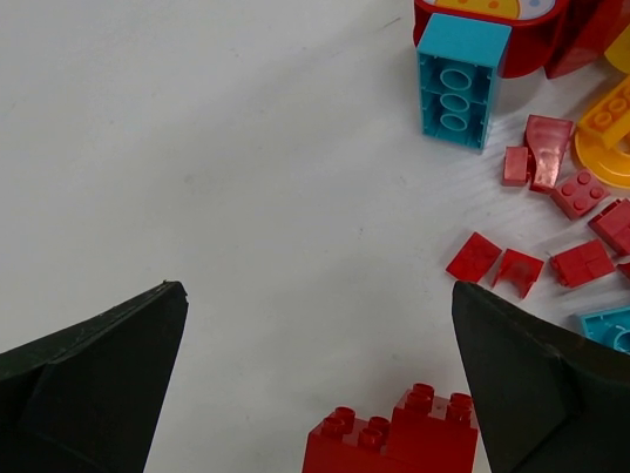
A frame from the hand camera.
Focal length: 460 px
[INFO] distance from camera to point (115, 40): 31.8 cm.
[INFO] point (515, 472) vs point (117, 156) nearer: Point (515, 472).
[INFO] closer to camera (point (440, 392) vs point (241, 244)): Point (440, 392).
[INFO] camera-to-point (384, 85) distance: 24.7 cm.
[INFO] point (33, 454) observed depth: 7.9 cm.
